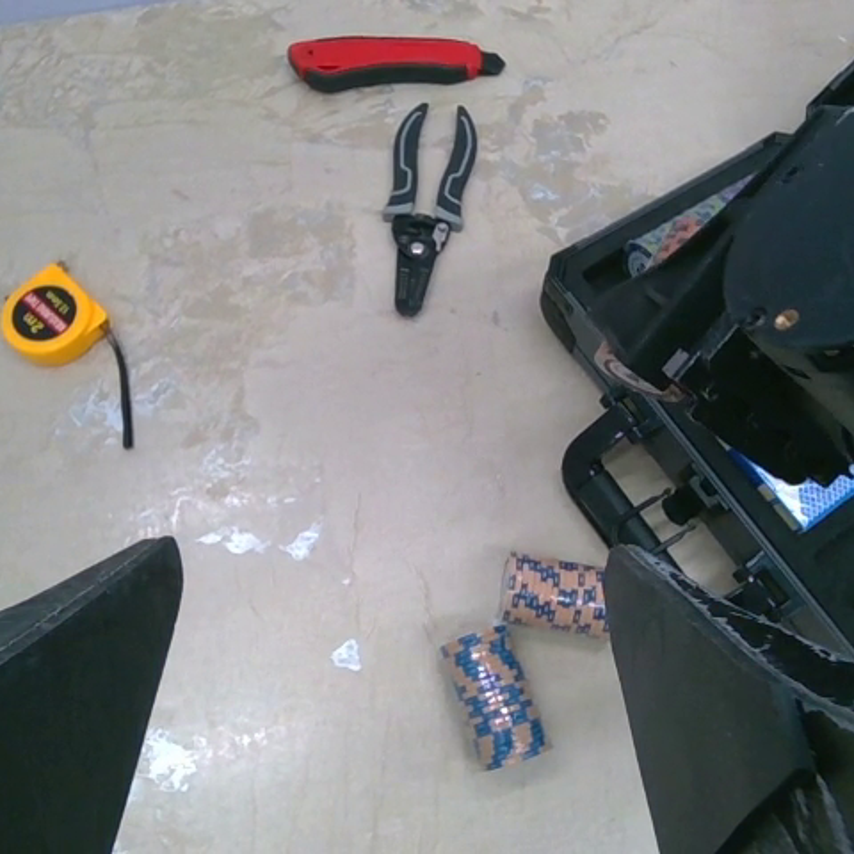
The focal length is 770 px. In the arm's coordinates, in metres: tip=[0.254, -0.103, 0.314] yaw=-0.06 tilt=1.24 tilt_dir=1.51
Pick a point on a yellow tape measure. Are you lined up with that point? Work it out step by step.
Yellow tape measure: pixel (56, 321)
Spot straight below the gripper: (403, 686)
Gap right in the picture ≈ -0.223 m
Gap up in the picture ≈ 0.213 m
Picture right, in the arm's axes = (cos(yaw), sin(yaw)) = (cos(-0.06), sin(-0.06)) = (0.998, -0.060)
Picture up, in the arm's axes = (-sin(yaw), cos(yaw)) = (0.060, 0.998)
Move = gap right · picture right + gap up · picture up = -0.223 · (0.998, -0.060) + 0.213 · (0.060, 0.998) = (-0.210, 0.226) m
Target = tip + move = (0.254, -0.103) + (-0.210, 0.226) = (0.044, 0.123) m
Length of the move = √((-0.210)² + 0.226²) = 0.309 m
Lined up (within 0.02 m)? 0.309 ≥ 0.02, so no
